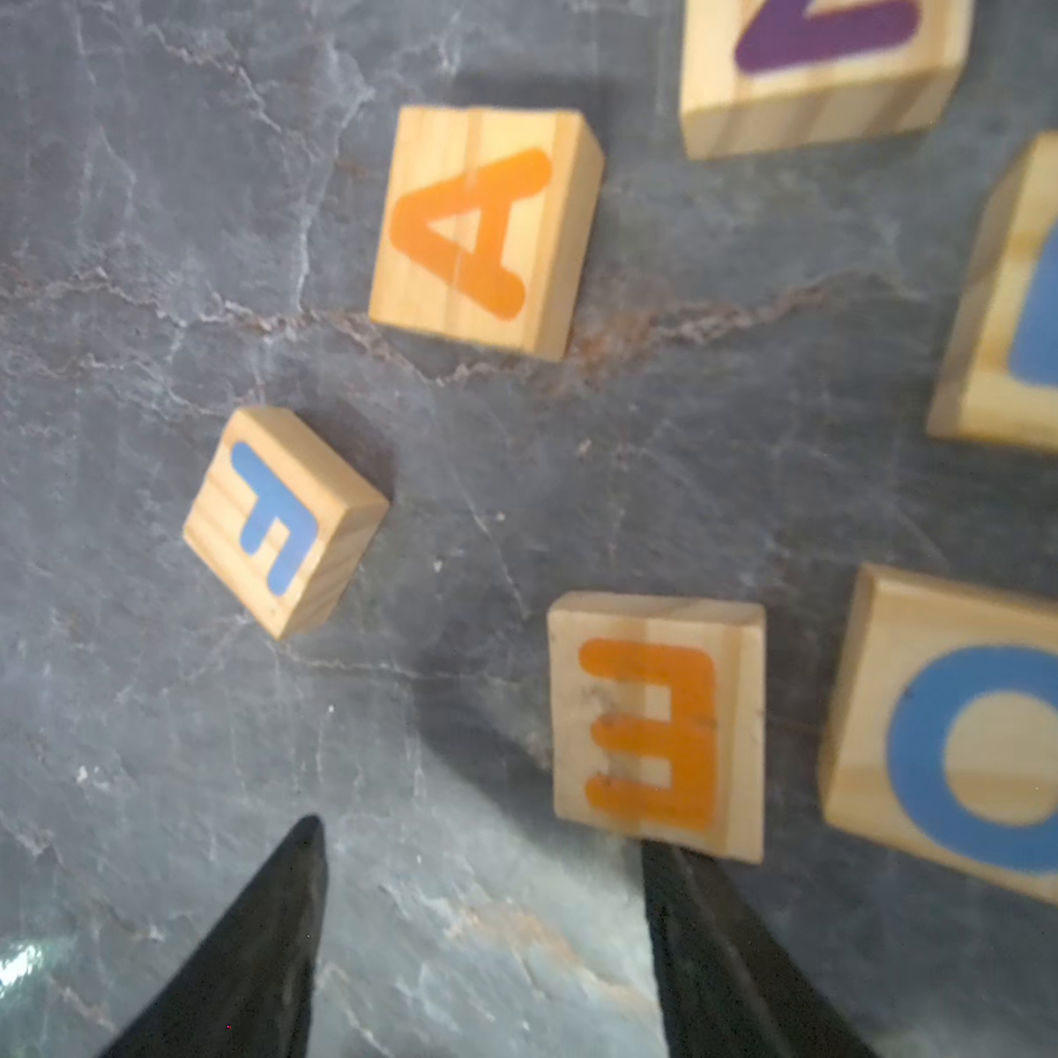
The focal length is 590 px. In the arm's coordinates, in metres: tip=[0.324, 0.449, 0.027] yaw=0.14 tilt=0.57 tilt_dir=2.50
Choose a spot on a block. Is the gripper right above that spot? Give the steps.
Block: at (1016, 714)
Spot straight below the gripper: (511, 815)
Offset right in the picture ≈ 0.065 m
Offset up in the picture ≈ 0.032 m
Picture right, in the arm's axes = (cos(yaw), sin(yaw)) = (cos(0.14), sin(0.14)) = (0.990, 0.140)
Picture up, in the arm's axes = (-sin(yaw), cos(yaw)) = (-0.140, 0.990)
Move = offset right · picture right + offset up · picture up = 0.065 · (0.990, 0.140) + 0.032 · (-0.140, 0.990) = (0.060, 0.041) m
Target = tip + move = (0.324, 0.449) + (0.060, 0.041) = (0.384, 0.490) m
Length of the move = √(0.060² + 0.041²) = 0.073 m
Lined up (within 0.02 m)? 0.073 ≥ 0.02, so no
